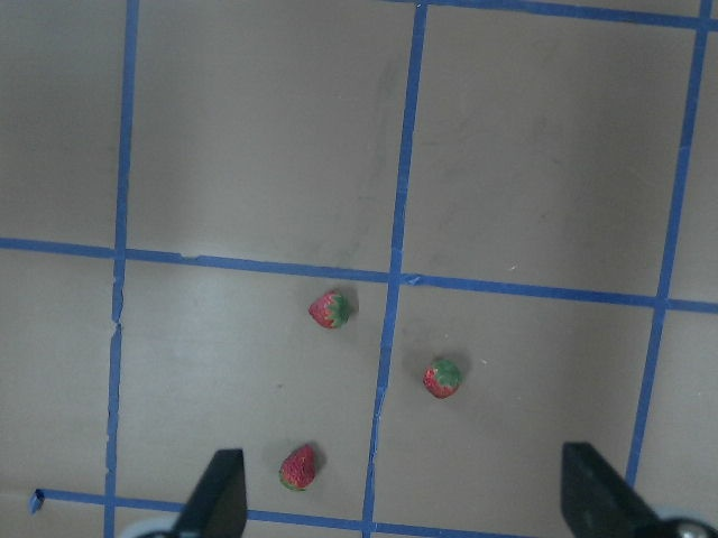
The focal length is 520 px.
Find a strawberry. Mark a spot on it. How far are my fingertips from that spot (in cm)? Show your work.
Where the fingertips would meet: pixel (400, 458), depth ~ 16.0 cm
Strawberry: pixel (442, 376), depth ~ 44.0 cm
Forward = object depth - fingertip depth = 44.0 - 16.0 = 28.0 cm
Right of the fingertips ~ 5.7 cm
Down from the fingertips ~ 3.1 cm
Distance = sqrt(forward**2 + right**2 + down**2) = sqrt(28.0**2 + 5.7**2 + 3.1**2) = 28.7 cm
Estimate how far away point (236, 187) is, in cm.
45.2
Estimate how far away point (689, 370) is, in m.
0.466
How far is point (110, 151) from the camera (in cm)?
45.0
